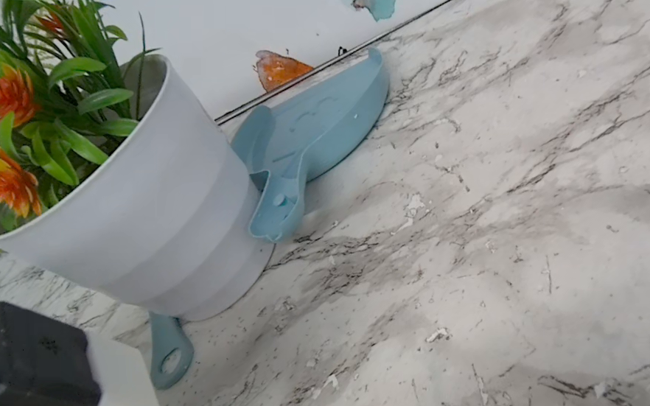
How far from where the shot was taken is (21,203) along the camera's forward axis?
28.4 cm

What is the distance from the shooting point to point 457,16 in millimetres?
416

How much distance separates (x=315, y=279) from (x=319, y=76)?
0.760 ft

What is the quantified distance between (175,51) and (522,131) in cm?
37.3

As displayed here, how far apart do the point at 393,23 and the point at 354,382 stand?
0.360 meters

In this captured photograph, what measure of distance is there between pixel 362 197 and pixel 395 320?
101 mm

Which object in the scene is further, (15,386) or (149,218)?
(149,218)

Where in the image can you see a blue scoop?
(321, 123)

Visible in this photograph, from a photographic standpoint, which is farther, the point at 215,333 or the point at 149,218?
the point at 215,333

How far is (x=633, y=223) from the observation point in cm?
20.9

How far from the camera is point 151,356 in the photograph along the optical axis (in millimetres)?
356

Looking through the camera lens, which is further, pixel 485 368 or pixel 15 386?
pixel 485 368

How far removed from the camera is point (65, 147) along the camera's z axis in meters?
0.280

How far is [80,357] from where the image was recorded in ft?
0.477

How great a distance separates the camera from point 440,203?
0.291 metres

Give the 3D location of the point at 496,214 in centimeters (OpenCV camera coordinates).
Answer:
(9.5, 0.6, 26.0)

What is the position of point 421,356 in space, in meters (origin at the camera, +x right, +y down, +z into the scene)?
(0.048, 0.070, 0.234)

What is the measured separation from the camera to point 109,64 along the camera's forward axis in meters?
0.291
